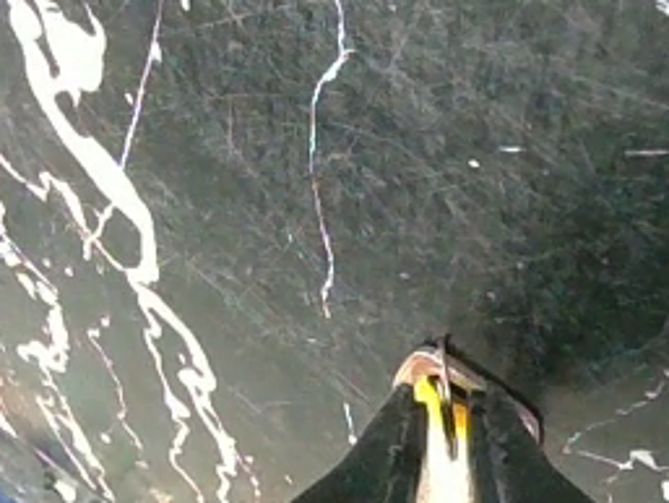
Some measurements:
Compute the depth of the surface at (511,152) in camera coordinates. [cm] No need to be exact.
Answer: About 12 centimetres.
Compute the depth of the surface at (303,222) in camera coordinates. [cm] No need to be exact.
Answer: Around 16 centimetres.
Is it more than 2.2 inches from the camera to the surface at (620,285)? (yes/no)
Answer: Yes.
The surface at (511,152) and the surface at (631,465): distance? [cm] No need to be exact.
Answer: About 5 centimetres.
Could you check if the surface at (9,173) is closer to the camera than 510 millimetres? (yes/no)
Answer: Yes.
